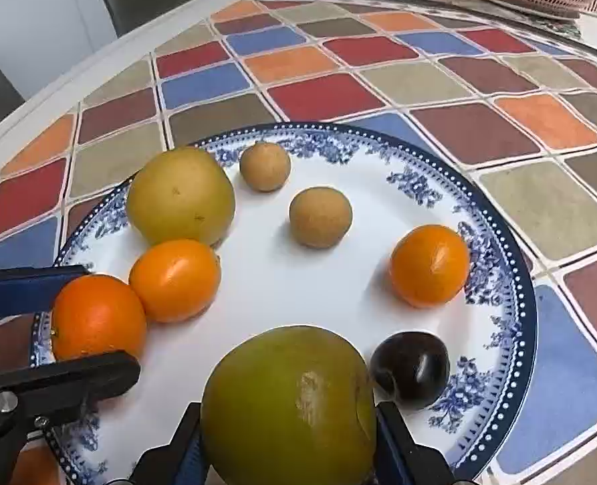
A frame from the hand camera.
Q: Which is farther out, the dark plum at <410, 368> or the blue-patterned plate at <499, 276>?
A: The blue-patterned plate
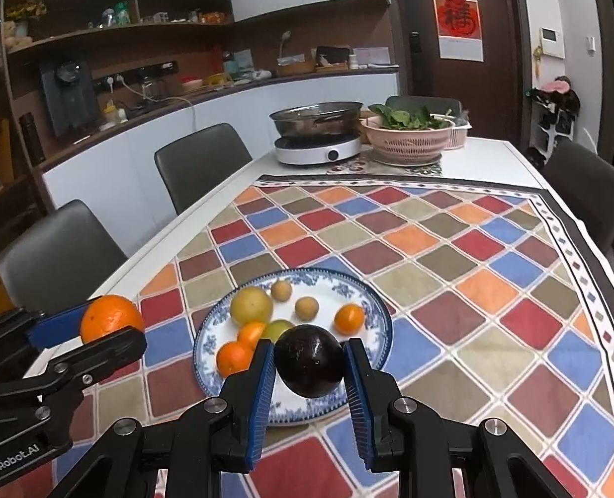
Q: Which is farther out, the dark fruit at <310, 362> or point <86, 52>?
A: Point <86, 52>
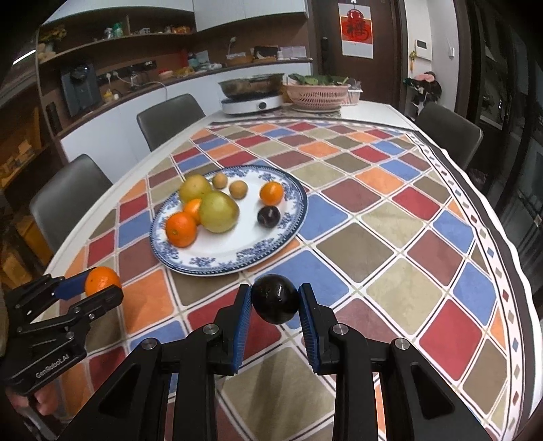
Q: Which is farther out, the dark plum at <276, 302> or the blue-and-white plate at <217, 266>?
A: The blue-and-white plate
